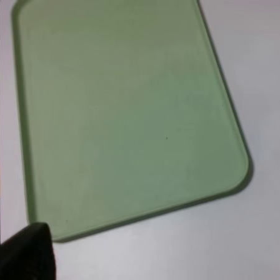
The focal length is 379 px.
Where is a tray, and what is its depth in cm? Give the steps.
Pixel: (128, 112)
Opposite edges: (19, 122), (231, 104)
Apparent size = √((231 - 19)² + (122 - 104)²) = 213 px
Actual size ≈ 27.9 cm
Distance from the camera = focal length · actual size / apparent size = 379 · 27.9 / 213 = 49.6 cm
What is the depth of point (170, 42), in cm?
51.4
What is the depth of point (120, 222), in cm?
43.9
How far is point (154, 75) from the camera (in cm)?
50.0
